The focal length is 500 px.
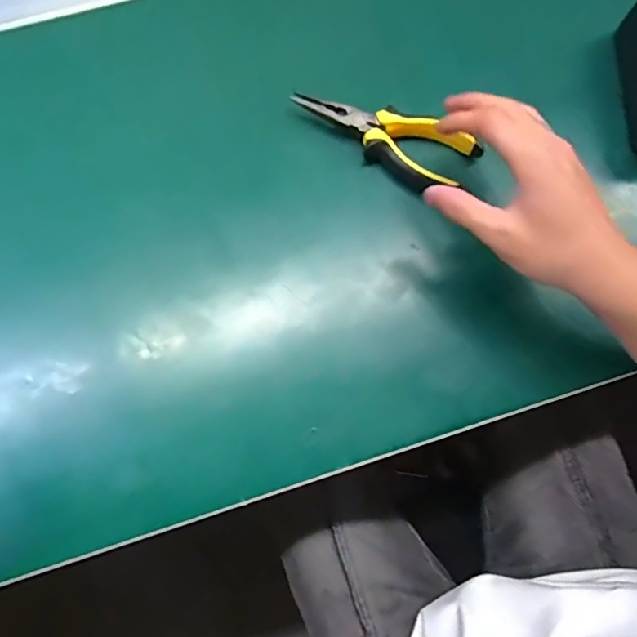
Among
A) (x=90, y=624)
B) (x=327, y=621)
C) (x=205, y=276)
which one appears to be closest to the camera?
(x=205, y=276)

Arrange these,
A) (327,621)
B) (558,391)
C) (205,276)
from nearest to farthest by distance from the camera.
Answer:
(558,391) < (205,276) < (327,621)

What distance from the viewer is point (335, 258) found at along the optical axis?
391 mm

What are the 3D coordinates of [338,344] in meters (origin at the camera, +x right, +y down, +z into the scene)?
(0.015, 0.019, 0.374)

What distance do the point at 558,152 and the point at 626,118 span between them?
168mm

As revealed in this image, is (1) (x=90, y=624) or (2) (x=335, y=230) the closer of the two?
(2) (x=335, y=230)

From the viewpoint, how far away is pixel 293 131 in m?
0.405

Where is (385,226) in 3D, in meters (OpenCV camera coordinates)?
(0.054, -0.073, 0.396)

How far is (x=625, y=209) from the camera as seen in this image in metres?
0.416

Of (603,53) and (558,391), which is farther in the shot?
(603,53)

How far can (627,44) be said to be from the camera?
0.414 metres

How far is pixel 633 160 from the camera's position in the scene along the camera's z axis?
402 mm

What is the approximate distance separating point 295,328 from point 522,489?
29.2 centimetres

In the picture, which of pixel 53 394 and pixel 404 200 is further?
pixel 404 200

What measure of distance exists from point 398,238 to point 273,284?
0.104m

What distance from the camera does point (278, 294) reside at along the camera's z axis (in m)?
0.383

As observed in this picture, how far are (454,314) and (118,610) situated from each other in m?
0.920

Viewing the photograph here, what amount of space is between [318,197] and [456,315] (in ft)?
0.473

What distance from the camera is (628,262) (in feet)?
0.947

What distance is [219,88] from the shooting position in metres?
0.417

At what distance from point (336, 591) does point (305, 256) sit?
296 millimetres

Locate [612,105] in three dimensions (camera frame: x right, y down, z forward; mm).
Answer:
(250, -181, 424)

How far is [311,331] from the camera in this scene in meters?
0.377
